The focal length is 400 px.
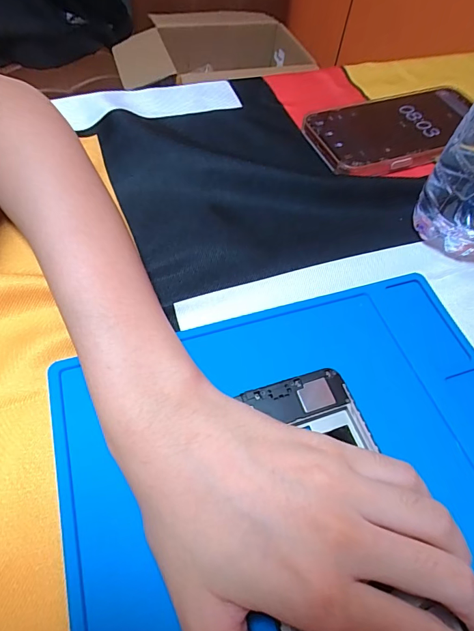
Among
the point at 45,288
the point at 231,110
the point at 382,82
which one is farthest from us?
the point at 382,82

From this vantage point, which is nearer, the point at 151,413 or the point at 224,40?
the point at 151,413

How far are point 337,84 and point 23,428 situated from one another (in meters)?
0.39

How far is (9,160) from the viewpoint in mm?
215

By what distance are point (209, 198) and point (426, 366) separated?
0.18 meters

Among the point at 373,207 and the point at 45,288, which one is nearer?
the point at 45,288

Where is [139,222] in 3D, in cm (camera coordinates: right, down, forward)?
(-6.6, -6.3, 26.9)

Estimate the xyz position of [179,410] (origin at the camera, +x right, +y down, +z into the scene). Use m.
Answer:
(-0.023, 0.039, 0.163)

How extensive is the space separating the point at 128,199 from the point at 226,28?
837 millimetres

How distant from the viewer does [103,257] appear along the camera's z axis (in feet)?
0.65

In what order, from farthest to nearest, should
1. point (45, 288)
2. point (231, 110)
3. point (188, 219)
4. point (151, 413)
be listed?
point (231, 110)
point (188, 219)
point (45, 288)
point (151, 413)

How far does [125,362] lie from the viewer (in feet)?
0.56

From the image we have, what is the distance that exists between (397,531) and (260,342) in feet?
0.38

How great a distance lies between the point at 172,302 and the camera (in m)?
0.23

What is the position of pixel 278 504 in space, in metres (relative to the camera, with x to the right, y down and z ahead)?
(0.015, 0.067, 0.142)

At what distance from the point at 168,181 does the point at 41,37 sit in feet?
3.57

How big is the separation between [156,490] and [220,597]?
0.138ft

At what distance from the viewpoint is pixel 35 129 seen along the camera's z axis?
235 millimetres

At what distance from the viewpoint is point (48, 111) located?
253 mm

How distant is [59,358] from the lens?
0.686 ft

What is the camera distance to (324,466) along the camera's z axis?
15.2 cm

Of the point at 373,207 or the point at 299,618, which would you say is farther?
the point at 373,207

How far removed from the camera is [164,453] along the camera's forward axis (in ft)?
0.51
